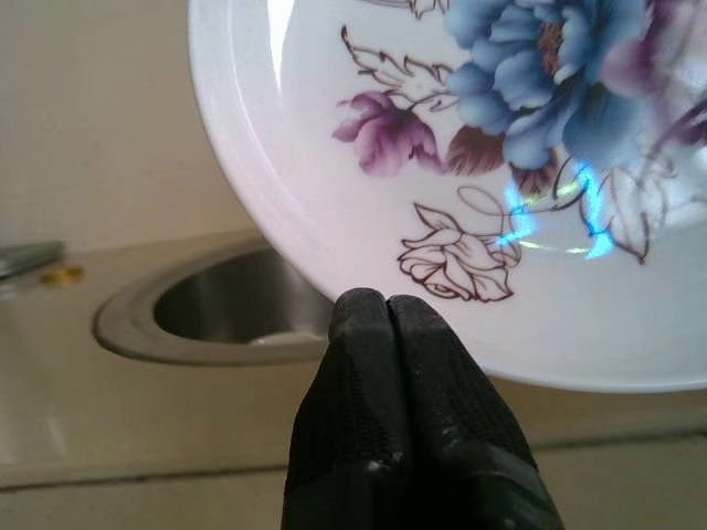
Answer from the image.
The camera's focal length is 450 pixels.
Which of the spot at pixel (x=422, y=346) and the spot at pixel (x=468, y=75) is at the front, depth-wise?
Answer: spot at pixel (x=422, y=346)
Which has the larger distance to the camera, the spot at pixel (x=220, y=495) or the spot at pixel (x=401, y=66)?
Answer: spot at pixel (x=220, y=495)
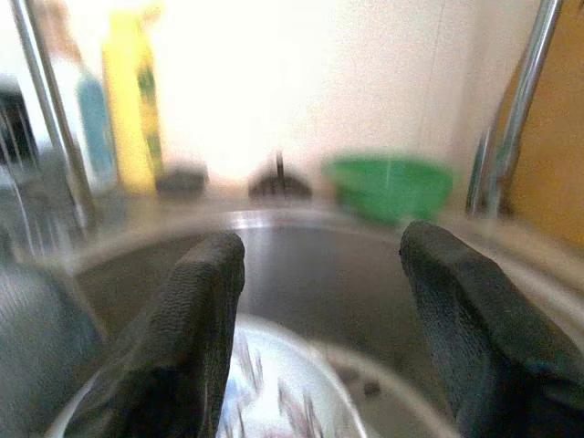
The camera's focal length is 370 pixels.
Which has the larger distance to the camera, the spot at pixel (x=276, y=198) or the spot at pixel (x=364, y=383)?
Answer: spot at pixel (x=276, y=198)
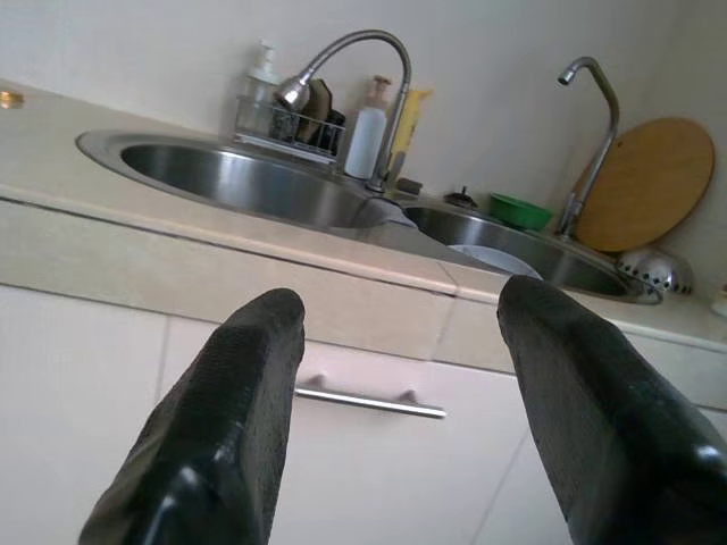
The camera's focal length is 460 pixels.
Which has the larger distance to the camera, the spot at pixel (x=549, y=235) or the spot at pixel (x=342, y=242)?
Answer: spot at pixel (x=549, y=235)
